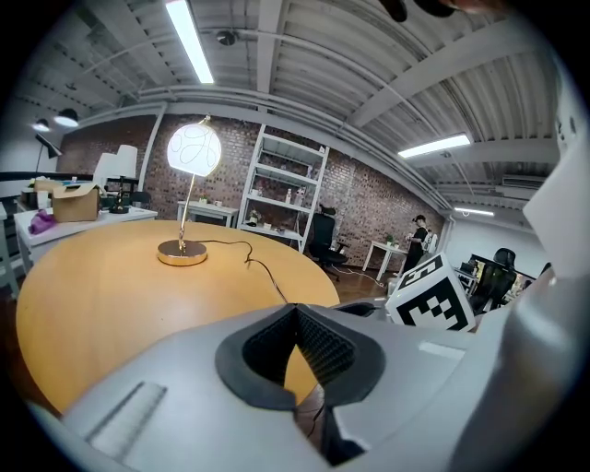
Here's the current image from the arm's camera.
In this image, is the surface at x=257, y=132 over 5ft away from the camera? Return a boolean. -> true
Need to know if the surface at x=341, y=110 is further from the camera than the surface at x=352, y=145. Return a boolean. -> false
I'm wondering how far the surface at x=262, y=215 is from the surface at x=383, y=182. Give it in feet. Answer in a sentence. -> I'd say 9.2ft.
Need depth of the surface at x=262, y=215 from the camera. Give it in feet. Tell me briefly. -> About 7.8ft from the camera.
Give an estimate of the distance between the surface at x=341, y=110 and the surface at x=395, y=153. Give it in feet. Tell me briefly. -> Best guess: 5.6ft.
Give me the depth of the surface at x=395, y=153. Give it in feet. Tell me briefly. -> Maybe 8.5ft.
